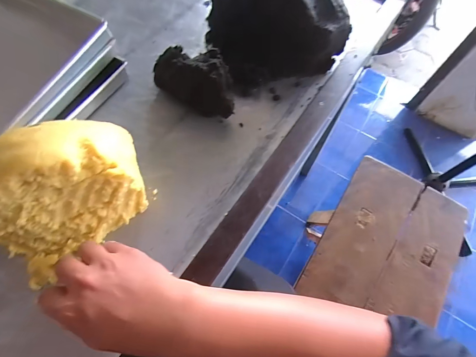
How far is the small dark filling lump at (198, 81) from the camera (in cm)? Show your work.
Edge pixels: (154, 81), (230, 81)
True size ~ 12.3 cm
Size in pixels = 230 - 154 = 76 px
Focal length ~ 260 px
Distance from the camera = focal length * true size / size in pixels = 260 * 12.3 / 76 = 42.1 cm
